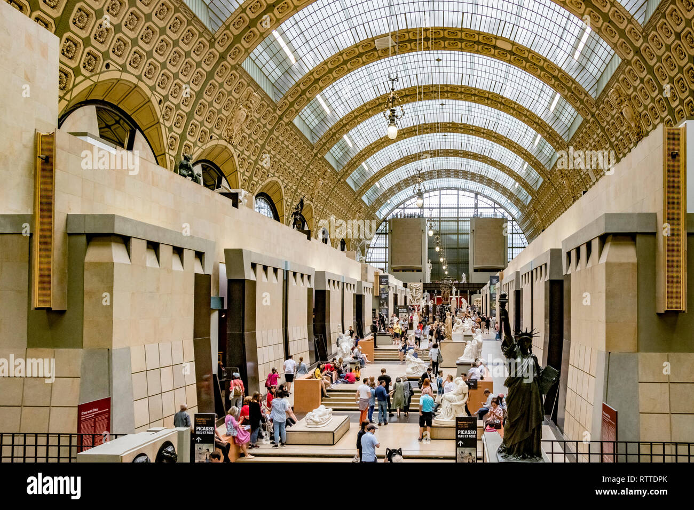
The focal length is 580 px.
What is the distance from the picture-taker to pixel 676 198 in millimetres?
10172

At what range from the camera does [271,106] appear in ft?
105

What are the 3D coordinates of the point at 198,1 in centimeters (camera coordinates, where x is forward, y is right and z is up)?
(2266, -574, 982)

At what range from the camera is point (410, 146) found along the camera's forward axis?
62.5 metres

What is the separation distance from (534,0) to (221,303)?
920 inches

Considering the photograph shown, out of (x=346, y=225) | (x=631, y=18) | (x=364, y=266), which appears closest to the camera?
(x=631, y=18)

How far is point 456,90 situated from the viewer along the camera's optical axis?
1702 inches

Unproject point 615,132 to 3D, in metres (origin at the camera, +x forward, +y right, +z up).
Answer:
(30.70, 14.10, 6.47)

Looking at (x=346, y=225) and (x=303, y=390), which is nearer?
(x=303, y=390)

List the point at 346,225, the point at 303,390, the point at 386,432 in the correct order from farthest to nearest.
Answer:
the point at 346,225 → the point at 303,390 → the point at 386,432

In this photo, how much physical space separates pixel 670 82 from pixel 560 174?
2335 cm

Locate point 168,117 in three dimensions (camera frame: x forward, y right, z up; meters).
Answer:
(23.42, -7.16, 5.53)

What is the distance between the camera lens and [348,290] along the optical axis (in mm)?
37219

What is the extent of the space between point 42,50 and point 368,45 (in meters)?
25.4

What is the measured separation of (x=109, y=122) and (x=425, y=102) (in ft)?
109

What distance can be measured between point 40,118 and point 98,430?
19.7ft

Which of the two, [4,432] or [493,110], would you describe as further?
[493,110]

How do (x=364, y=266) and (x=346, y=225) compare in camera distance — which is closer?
(x=364, y=266)

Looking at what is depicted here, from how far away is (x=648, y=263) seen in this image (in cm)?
1076

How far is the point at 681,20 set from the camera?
786 inches

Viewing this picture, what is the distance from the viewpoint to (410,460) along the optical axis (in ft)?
42.3

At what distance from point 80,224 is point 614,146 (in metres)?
29.0

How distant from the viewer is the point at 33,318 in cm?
1042
